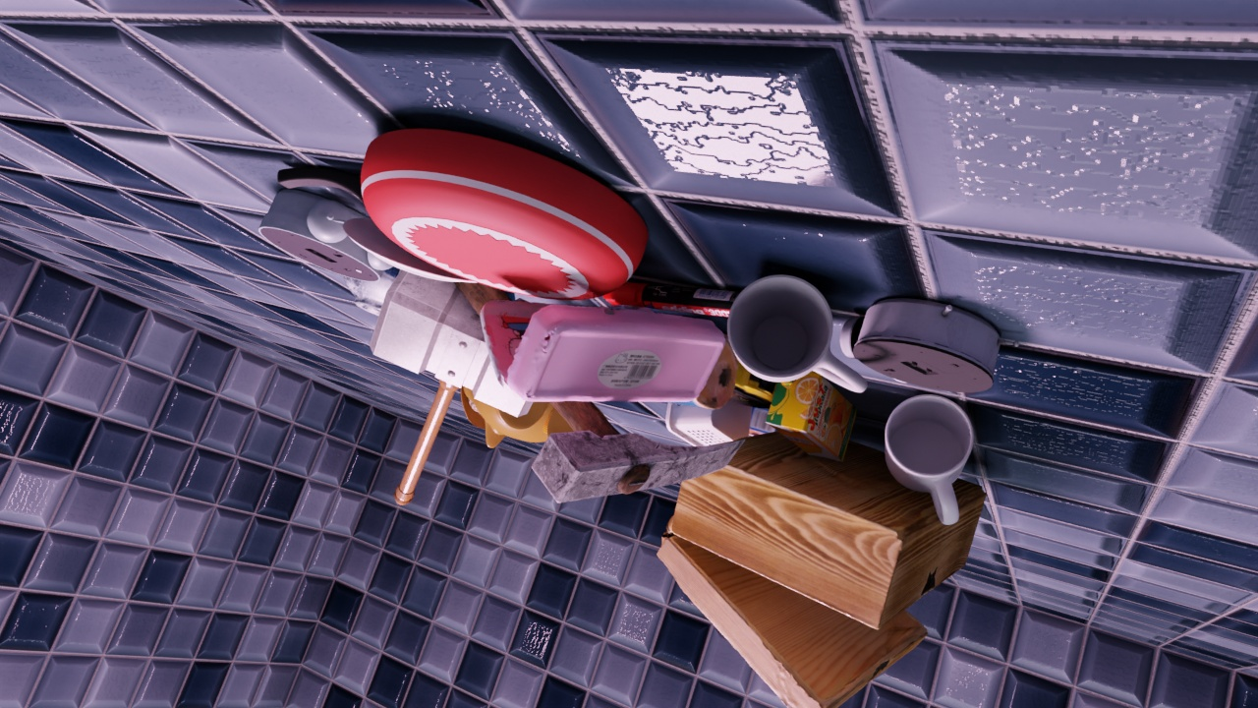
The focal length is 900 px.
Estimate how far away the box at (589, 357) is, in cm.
72.9
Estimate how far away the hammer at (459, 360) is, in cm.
94.1
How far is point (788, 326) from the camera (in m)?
0.62
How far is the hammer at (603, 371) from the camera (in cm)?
79.8
